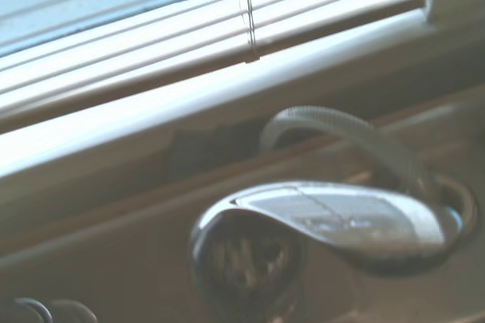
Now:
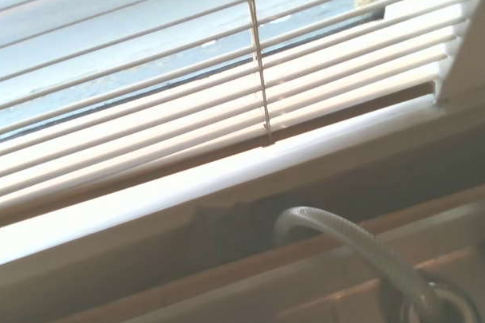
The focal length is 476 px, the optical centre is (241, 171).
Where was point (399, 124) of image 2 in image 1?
[388, 42]
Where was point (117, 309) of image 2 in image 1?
[94, 217]
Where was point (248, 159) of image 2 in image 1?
[231, 79]
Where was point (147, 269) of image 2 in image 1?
[125, 202]
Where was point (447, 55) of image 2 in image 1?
out of view
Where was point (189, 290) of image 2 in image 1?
[172, 195]
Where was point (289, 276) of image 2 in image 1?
[279, 175]
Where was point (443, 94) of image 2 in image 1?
[433, 10]
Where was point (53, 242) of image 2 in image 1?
[23, 166]
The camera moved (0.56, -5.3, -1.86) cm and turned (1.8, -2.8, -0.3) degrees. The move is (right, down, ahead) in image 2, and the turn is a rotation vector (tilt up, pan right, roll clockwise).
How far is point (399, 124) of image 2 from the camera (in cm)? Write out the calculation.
Match in image 1: (388, 42)
Lens distortion: small
Corrected for the turn = (388, 42) rotated by (-1.8, 2.8, 0.3) degrees = (413, 57)
Disparity in y = 57 - 124 = -67 px
Pixels from centre = 57 - 171 = -114 px
Depth = (focal length * move down - pixels from centre * move ahead) / disparity = (476 * (-5.3) - (-114) * (-1.86)) / (-67) = (-2522.8 - 212.04) / (-67) = -2734.84 / (-67) = 40.8 cm
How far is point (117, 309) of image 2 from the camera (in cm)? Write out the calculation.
Match in image 1: (94, 217)
Lens distortion: small
Corrected for the turn = (94, 217) rotated by (-1.8, 2.8, 0.3) degrees = (118, 231)
Disparity in y = 231 - 309 = -78 px
Pixels from centre = 231 - 171 = 60 px
Depth = (focal length * move down - pixels from centre * move ahead) / disparity = (476 * (-5.3) - 60 * (-1.86)) / (-78) = (-2522.8 - (-111.6)) / (-78) = -2411.2 / (-78) = 30.9 cm
